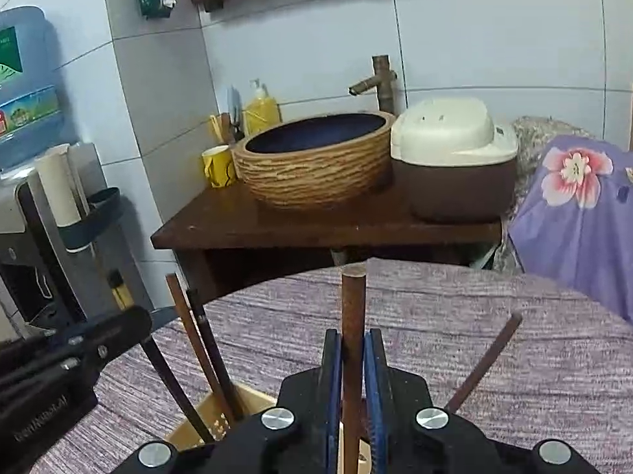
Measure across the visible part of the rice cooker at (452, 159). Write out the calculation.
Physical size ≈ 21.8 cm
Edges: (392, 159), (516, 159)
Size in the image = 516 - 392 = 124 px
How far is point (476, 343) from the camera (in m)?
0.45
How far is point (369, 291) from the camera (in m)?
0.57
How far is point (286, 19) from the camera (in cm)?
100.8
